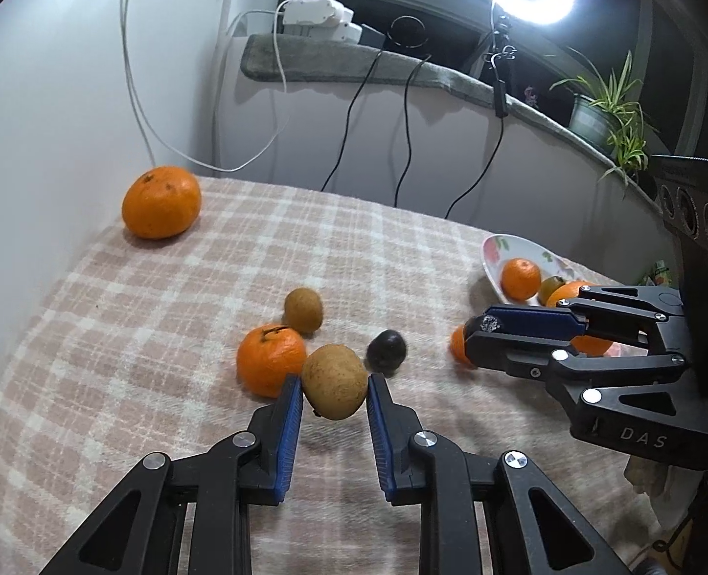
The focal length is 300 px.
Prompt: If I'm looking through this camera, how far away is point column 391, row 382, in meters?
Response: 0.168 m

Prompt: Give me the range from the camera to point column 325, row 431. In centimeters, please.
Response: 13.5 cm

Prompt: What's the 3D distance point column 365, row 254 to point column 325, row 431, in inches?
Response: 6.1 in

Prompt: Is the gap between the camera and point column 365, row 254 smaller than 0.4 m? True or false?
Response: true

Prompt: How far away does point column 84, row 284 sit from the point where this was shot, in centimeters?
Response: 15.9 cm

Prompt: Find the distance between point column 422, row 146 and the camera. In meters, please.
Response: 0.457 m

